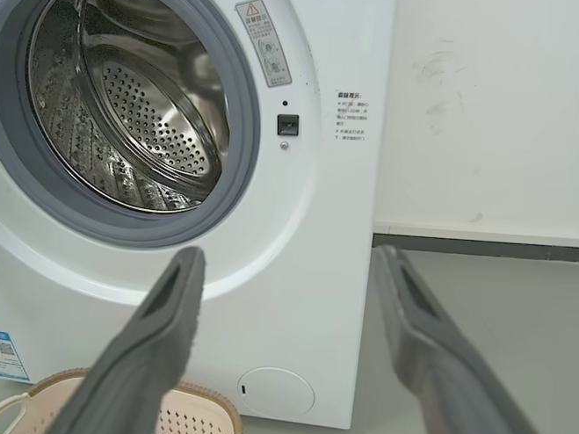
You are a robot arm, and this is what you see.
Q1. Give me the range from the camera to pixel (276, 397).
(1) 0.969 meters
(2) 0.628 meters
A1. 2

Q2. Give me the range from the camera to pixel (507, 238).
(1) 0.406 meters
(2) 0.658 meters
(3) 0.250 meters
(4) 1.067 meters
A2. 4

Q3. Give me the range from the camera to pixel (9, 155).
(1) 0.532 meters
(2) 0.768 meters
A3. 1

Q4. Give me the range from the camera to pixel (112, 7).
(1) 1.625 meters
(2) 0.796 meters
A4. 2

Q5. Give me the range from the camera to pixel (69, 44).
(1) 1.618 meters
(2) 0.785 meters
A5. 2

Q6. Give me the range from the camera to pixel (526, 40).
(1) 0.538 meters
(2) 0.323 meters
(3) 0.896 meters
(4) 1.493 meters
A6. 3

